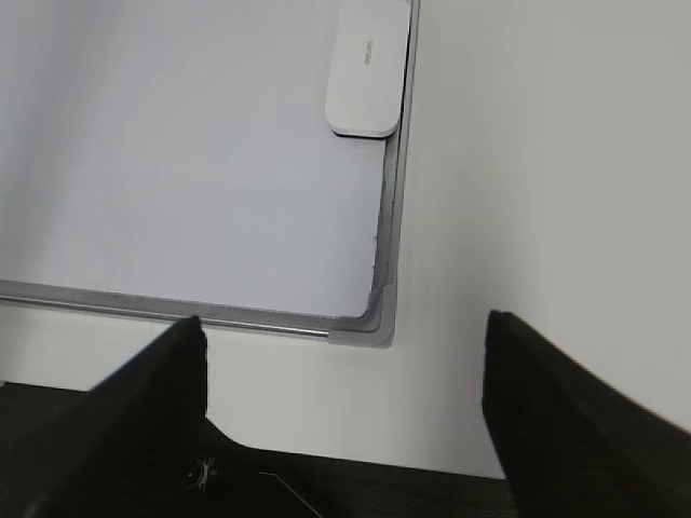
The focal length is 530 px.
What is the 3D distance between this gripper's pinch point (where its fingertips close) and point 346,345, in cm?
28.1

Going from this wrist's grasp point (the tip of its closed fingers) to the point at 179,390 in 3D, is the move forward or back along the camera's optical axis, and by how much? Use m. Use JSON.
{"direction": "back", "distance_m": 0.020}

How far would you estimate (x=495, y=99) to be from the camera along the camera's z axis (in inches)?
18.29

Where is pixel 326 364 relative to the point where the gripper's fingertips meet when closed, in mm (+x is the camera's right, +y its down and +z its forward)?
(-15, 68, 274)

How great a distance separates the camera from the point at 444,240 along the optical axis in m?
0.423

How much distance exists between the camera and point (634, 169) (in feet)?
1.419

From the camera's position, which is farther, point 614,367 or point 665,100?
point 665,100

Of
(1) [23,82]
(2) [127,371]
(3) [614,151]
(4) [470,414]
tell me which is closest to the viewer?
(2) [127,371]

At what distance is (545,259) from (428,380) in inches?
5.17

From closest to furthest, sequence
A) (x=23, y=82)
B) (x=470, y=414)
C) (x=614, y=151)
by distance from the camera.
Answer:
1. (x=470, y=414)
2. (x=614, y=151)
3. (x=23, y=82)

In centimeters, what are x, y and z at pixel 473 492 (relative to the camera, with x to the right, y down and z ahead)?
(8.5, 17.2, 36.2)

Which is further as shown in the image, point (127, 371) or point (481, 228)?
point (481, 228)

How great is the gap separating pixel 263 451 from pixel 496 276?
0.709 ft

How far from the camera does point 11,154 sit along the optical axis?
0.475 meters

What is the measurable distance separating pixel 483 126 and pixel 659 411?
25.3 cm

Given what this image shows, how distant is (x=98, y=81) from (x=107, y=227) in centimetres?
15.0

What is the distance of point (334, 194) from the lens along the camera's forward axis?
44.0cm

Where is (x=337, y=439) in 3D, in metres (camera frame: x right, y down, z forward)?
(-0.008, 0.142, 0.376)

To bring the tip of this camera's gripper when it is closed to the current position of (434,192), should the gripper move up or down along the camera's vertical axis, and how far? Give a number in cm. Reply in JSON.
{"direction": "up", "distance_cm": 6.4}

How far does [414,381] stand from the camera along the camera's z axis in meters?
0.387

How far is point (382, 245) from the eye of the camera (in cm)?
42.1

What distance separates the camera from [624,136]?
1.456ft

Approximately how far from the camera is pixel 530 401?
0.310ft

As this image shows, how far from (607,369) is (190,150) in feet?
1.226

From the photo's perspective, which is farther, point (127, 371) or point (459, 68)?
point (459, 68)

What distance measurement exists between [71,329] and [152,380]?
37.8 centimetres

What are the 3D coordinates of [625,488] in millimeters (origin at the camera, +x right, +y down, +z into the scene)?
(34, 30, 65)
